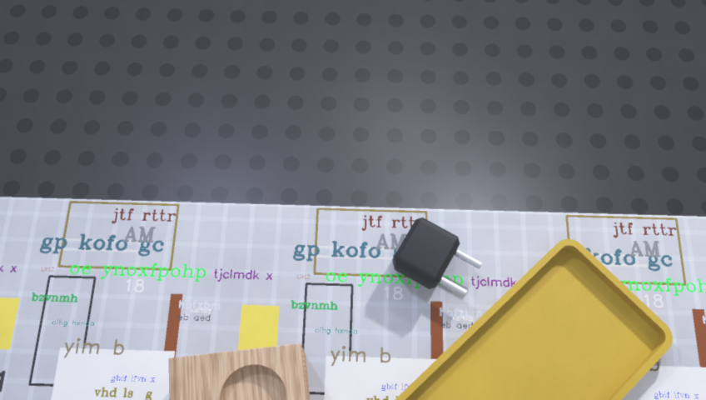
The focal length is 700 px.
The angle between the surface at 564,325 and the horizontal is 0°.
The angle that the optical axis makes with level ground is 70°.
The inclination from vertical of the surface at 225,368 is 90°.
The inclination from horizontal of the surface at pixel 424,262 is 0°.
